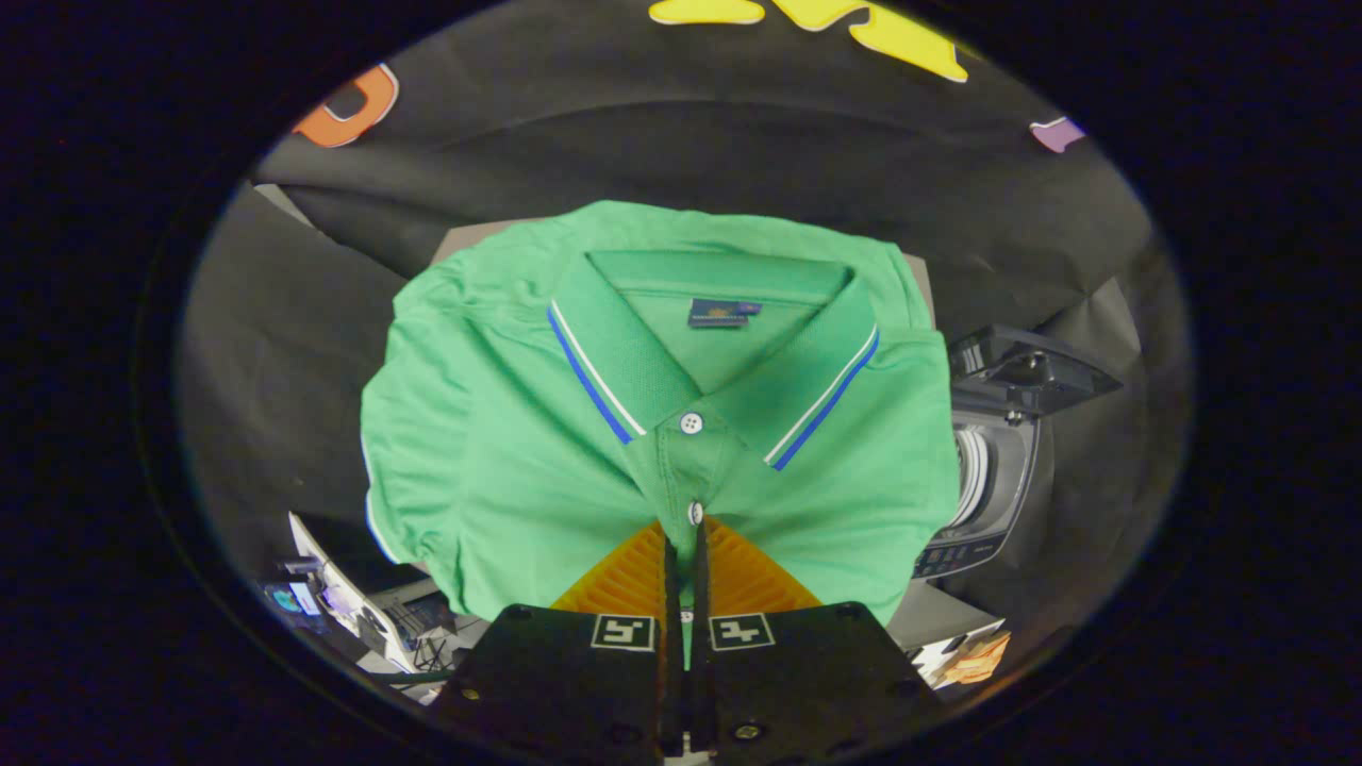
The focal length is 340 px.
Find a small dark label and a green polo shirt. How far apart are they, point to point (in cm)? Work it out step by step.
Small dark label: at (724, 312), depth ≈ 15.6 cm
Green polo shirt: at (511, 447), depth ≈ 15.1 cm
Difference across the image ≈ 12.8 cm
Depth difference = 15.6 − 15.1 = 0.5 cm
Straight-line distance = √(difference across the image² + depth difference²) = √(12.8² + 0.5²) = 12.8 cm
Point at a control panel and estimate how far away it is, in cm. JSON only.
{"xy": [952, 555], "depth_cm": 35.7}
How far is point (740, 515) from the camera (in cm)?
14.1
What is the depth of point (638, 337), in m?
0.152
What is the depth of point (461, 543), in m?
0.137
